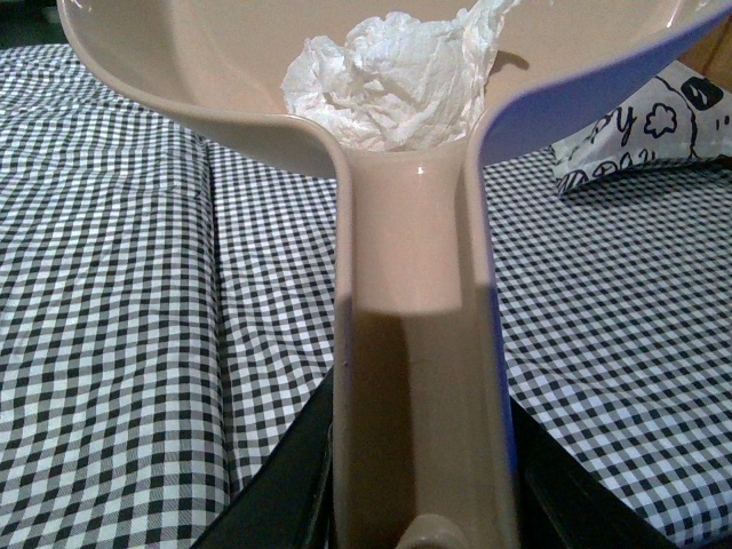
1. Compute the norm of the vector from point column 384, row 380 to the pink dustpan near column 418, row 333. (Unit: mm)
13 mm
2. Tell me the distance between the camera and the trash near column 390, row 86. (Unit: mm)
141 mm
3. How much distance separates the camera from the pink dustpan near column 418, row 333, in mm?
94 mm
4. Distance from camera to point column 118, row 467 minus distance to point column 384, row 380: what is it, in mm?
291 mm
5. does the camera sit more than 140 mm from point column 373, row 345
nope
